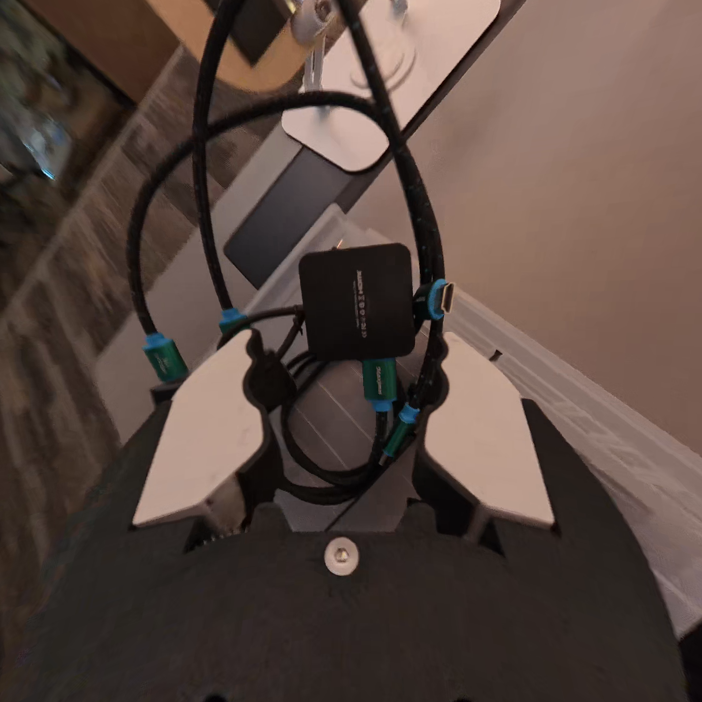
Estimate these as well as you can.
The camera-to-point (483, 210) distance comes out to 0.27 m.
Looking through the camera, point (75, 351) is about 1.75 m away.
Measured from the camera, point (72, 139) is 1.91 m away.
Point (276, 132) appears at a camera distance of 0.38 m.
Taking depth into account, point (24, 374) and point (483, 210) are 2.82 m apart.
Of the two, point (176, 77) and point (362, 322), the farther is point (176, 77).
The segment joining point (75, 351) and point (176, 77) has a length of 1.79 m.
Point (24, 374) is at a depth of 1.93 m.
